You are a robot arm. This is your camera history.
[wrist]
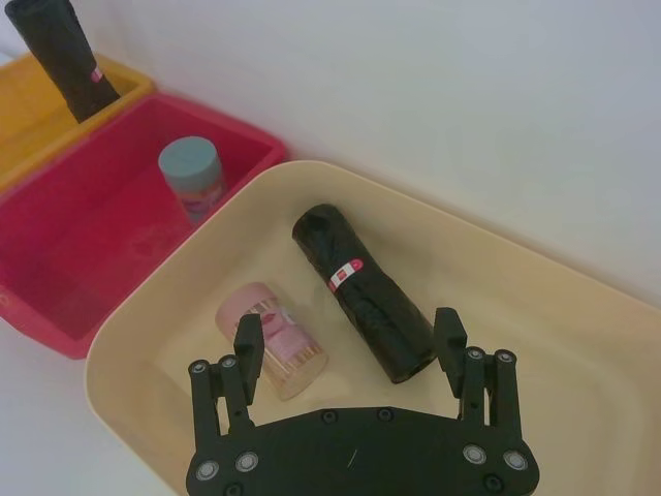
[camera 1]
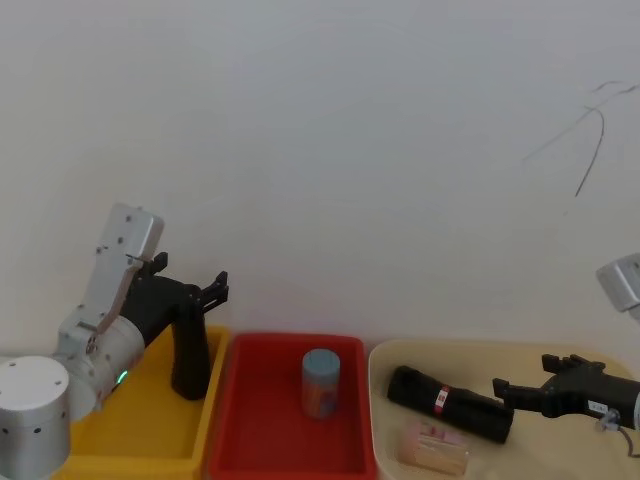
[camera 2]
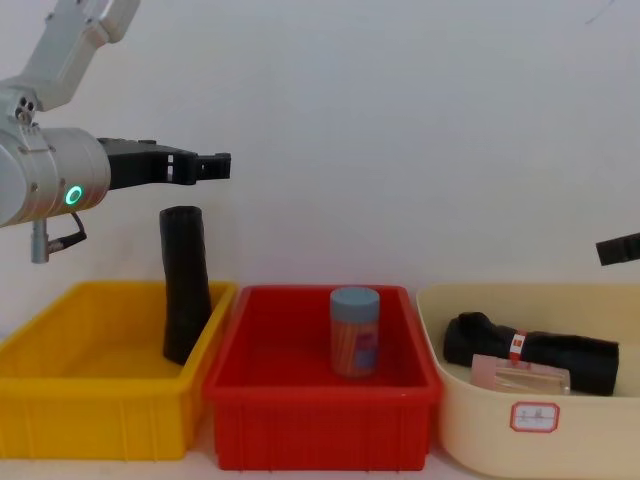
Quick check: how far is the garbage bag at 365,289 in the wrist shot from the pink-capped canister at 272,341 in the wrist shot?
It comes to 0.080 m.
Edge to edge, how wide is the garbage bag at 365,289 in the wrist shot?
Just about 0.044 m.
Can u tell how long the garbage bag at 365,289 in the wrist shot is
I'd say 0.161 m.
